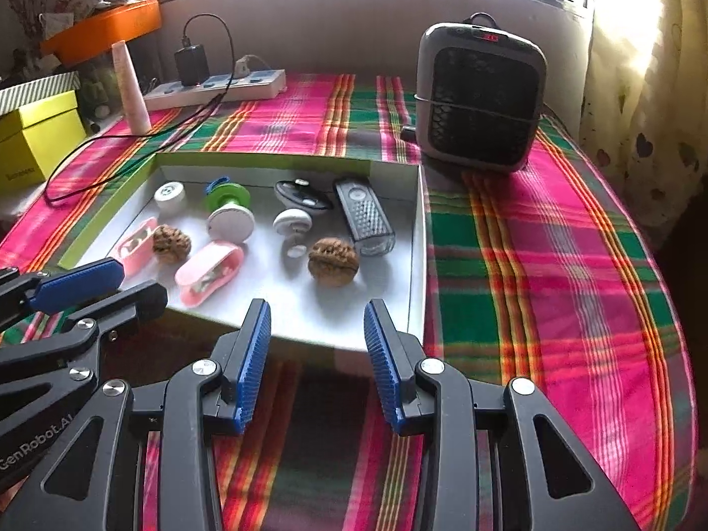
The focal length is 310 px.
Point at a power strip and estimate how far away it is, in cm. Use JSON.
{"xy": [267, 83], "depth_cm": 40.6}
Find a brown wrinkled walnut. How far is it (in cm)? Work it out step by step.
Position in the image: (332, 258)
Edge pixels: (310, 251), (355, 274)
Span in pixels = √((355 - 310)² + (274 - 251)²) = 51 px
Real span ≈ 2.9 cm
Depth = focal length · real span / span in pixels = 310 · 2.9 / 51 = 17.6 cm
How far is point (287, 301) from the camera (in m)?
0.183
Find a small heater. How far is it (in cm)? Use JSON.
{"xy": [480, 79], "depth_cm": 20.4}
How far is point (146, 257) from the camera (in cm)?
20.7
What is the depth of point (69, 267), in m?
0.174
